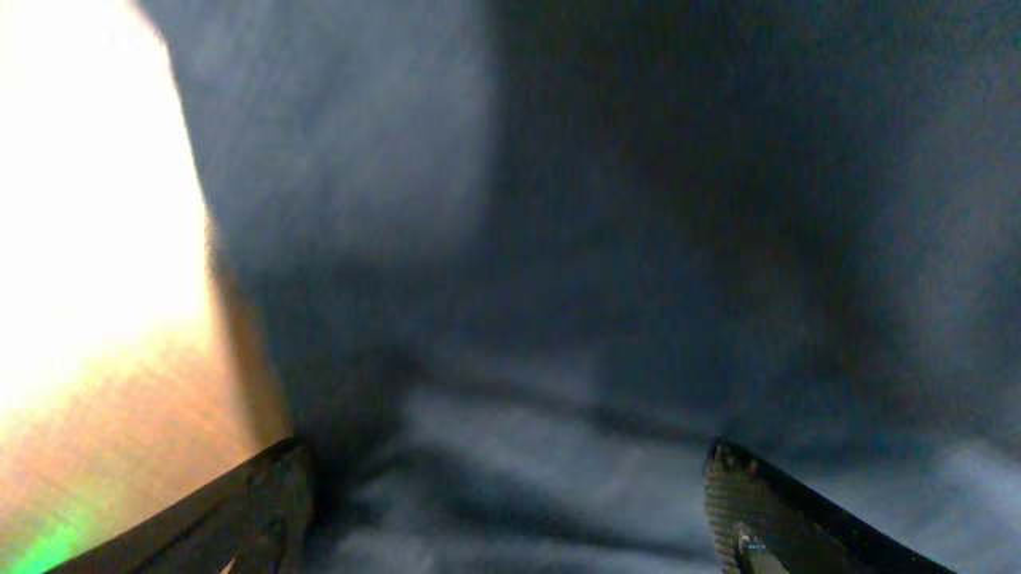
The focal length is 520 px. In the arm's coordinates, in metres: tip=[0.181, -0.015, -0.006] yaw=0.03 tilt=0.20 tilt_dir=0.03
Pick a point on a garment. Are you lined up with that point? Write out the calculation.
Garment: pixel (618, 225)
Where the gripper would land: (504, 451)
Offset right in the picture ≈ 0.016 m
Offset up in the picture ≈ 0.047 m
Picture right, in the arm's axes = (cos(yaw), sin(yaw)) = (cos(0.03), sin(0.03)) = (1.000, 0.030)
Picture up, in the arm's axes = (-sin(yaw), cos(yaw)) = (-0.030, 1.000)
Move = offset right · picture right + offset up · picture up = 0.016 · (1.000, 0.030) + 0.047 · (-0.030, 1.000) = (0.015, 0.047) m
New position = tip + move = (0.181, -0.015) + (0.015, 0.047) = (0.196, 0.032) m
Length of the move = √(0.015² + 0.047²) = 0.049 m
Lined up (within 0.02 m)? 0.049 ≥ 0.02, so no
